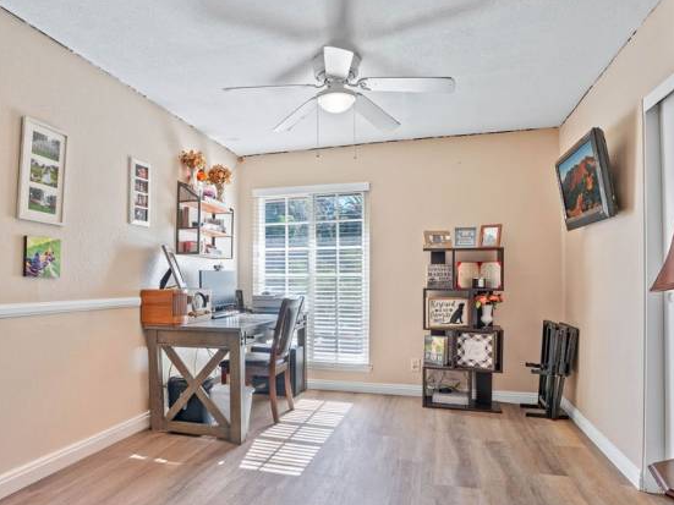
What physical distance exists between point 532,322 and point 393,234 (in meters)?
1.55

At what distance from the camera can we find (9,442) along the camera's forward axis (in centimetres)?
224

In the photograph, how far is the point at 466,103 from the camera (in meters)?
3.96

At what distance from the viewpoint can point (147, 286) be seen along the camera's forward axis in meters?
3.51

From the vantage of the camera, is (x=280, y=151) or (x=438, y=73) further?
(x=280, y=151)

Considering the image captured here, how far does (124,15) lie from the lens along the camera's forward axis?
2.47 m

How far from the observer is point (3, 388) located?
7.29 feet

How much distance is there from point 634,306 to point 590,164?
100 cm

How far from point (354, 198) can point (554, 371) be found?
2.46 metres

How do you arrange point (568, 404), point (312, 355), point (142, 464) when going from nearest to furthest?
point (142, 464)
point (568, 404)
point (312, 355)

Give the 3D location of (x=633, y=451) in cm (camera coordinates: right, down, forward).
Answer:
(169, 116, 285)

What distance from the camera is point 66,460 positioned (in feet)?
8.57

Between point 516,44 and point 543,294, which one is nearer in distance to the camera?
point 516,44

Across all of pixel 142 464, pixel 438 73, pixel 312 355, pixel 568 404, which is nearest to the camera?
pixel 142 464

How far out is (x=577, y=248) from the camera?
13.4ft

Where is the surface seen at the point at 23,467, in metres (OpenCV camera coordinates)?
(-1.71, 1.18, 2.32)

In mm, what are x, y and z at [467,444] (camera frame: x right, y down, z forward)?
(908, 1359, 3349)

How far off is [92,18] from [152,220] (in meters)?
1.52

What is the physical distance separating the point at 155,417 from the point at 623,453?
3103mm

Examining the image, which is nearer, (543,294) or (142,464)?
(142,464)

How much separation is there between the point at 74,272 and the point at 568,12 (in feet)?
10.5

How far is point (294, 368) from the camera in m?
4.62

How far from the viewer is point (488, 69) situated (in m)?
3.36
